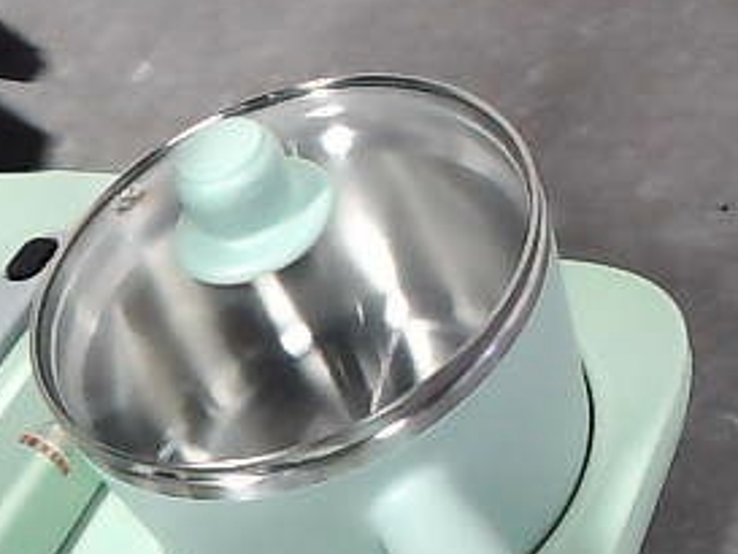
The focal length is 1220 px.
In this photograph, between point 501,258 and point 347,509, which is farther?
point 501,258

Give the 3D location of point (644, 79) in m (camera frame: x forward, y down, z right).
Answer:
(0.590, -0.090, 0.126)

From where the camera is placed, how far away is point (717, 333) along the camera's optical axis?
47.3cm

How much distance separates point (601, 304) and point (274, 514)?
0.16m

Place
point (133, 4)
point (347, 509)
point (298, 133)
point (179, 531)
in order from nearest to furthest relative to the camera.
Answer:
point (347, 509), point (179, 531), point (298, 133), point (133, 4)

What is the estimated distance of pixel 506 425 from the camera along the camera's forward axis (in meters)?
0.33

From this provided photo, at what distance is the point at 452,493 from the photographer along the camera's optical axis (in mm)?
313

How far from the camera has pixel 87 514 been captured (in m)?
0.43

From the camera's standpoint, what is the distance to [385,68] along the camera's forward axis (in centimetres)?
66.4

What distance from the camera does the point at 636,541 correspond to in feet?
1.24

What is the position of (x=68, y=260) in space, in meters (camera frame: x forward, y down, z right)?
(0.376, -0.005, -0.094)

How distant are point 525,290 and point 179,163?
9.8 centimetres

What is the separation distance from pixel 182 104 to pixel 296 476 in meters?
0.44

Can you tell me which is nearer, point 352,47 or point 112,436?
point 112,436

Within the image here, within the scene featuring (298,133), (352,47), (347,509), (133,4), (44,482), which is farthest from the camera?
(133,4)

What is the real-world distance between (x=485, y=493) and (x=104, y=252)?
0.473 feet

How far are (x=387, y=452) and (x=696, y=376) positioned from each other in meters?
0.20

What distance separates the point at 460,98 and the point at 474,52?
0.946ft

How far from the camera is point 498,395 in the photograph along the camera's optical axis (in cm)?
31.8

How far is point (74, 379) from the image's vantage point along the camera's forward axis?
1.168ft

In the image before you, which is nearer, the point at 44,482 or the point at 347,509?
the point at 347,509

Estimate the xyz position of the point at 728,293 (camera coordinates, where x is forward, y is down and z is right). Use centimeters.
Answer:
(48.5, 0.7, 13.7)

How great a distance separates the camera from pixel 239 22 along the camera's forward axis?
744 mm
